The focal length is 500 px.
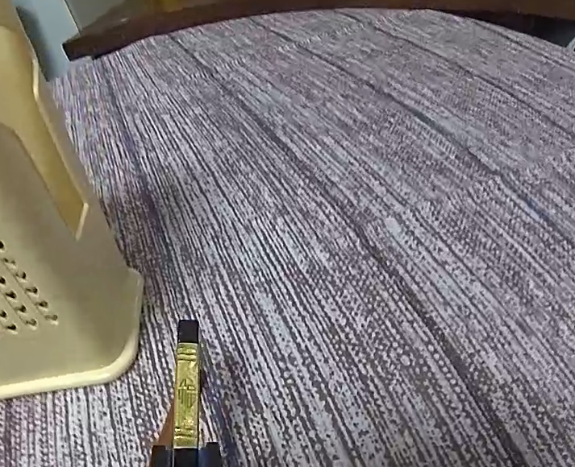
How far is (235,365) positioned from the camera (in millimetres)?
174

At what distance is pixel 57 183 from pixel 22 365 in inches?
2.94

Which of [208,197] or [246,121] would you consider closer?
[208,197]

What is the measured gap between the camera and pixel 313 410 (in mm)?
155

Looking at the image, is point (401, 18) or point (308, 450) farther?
point (401, 18)

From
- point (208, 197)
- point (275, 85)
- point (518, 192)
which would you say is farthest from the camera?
point (275, 85)

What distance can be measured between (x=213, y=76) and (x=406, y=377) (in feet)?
1.032

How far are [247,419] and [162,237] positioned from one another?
114 mm

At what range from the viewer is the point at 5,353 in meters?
0.161

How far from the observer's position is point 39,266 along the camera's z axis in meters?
0.140

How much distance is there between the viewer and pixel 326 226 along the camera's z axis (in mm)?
225

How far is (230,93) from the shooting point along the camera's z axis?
0.361 metres

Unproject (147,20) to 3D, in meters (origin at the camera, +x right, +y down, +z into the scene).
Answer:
(-0.191, -0.331, 0.685)

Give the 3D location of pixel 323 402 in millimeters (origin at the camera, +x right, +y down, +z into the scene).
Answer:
(13, 55, 157)

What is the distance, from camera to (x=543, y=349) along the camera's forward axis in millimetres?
158

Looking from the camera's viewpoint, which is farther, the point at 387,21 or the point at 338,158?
the point at 387,21

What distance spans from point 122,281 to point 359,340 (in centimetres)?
9.8

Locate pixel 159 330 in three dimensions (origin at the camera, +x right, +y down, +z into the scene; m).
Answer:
(-0.052, 0.039, 0.193)

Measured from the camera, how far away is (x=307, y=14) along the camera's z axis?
19.56 inches

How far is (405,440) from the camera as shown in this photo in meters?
0.142

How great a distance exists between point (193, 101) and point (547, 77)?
0.265 metres

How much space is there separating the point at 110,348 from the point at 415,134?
19.9 cm

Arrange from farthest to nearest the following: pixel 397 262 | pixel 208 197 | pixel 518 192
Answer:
1. pixel 208 197
2. pixel 518 192
3. pixel 397 262
